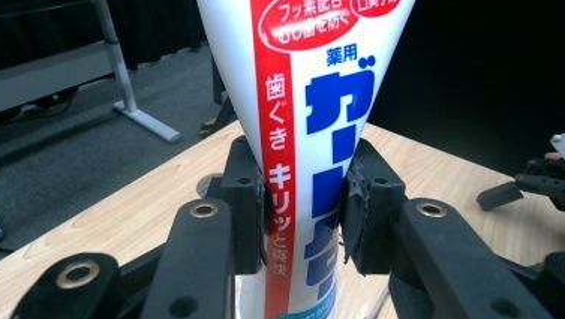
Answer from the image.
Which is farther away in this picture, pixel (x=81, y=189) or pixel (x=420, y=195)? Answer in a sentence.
From the camera's viewpoint, the farther of pixel (x=81, y=189) and pixel (x=420, y=195) is pixel (x=81, y=189).
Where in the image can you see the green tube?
I can't find the green tube in this picture.
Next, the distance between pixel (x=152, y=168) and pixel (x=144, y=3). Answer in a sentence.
Between pixel (x=152, y=168) and pixel (x=144, y=3), the distance is 125.4 cm.
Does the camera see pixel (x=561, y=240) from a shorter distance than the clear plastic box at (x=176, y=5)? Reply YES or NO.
This image doesn't seem to have a clear plastic box in it.
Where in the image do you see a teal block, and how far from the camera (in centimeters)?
I don't see the teal block anywhere in the frame.
